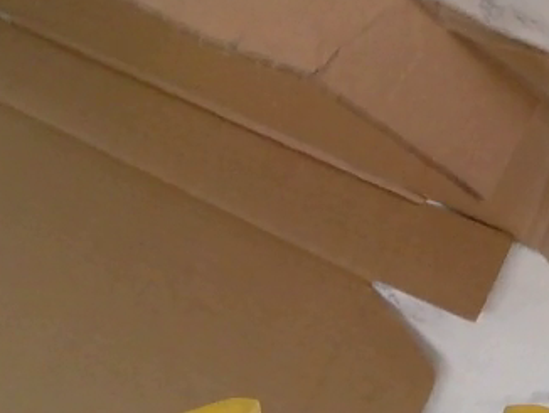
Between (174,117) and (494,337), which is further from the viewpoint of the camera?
(174,117)

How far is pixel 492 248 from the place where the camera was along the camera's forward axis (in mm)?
302

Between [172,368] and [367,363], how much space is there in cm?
9.3

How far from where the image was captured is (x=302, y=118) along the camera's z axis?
33.7 centimetres

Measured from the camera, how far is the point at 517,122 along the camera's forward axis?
0.598ft

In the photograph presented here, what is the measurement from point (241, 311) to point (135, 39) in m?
0.160

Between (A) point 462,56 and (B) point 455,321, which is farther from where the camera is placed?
(B) point 455,321

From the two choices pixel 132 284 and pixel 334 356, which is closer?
pixel 334 356

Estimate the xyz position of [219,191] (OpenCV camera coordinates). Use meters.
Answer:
(-0.027, -0.008, 0.351)

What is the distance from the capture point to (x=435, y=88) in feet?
0.583

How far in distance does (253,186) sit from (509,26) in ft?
0.530

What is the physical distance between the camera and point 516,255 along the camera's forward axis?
29.9 cm

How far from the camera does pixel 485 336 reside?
292 millimetres

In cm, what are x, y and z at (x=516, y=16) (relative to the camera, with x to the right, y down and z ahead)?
(13.1, -10.3, 34.1)

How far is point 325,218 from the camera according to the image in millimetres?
331

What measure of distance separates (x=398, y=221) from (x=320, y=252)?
41mm

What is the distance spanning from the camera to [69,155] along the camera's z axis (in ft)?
1.248

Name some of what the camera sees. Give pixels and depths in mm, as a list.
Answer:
- big panel [177, 275]: 341 mm
